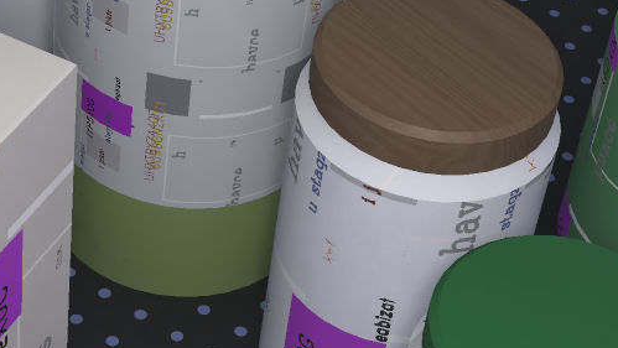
Query: Which one's further back, point column 263, row 259 or point column 327, row 113?
Result: point column 263, row 259
Query: For the log: distance between point column 466, row 155 and point column 268, row 218? In centimetres, please. Number only.
Result: 12.7
Query: Compute the depth of point column 466, row 155 in camera coordinates. In centimetres, please. Number only.
Result: 46.6
Query: How far does point column 93, row 171 lie from the point of view of this shot? In centimetres, please. Number only.
Result: 56.6
Query: How far is point column 514, row 274 from me, looking through this camera? In centimetres, please. Number only.
Result: 44.6
Query: For point column 479, row 243 and point column 268, row 218, whose distance to the camera is larger?
Result: point column 268, row 218
Query: Based on this photo, what's the distance between point column 263, row 259 and point column 479, row 243? In centimetres, please. Number only.
Result: 12.2
Query: Quick check: how far is point column 514, row 274 from point column 93, row 171? In centimetres, please. Number only.
Result: 16.9
